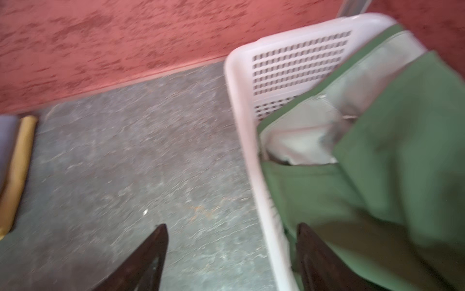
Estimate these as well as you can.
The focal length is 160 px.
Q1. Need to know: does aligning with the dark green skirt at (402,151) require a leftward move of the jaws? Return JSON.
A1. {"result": false}

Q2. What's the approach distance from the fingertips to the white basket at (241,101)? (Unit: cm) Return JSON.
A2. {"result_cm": 17.0}

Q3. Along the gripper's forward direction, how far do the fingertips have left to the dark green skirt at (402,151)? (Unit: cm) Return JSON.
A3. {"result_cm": 10.9}

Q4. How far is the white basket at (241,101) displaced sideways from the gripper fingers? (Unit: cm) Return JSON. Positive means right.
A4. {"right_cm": 2.0}

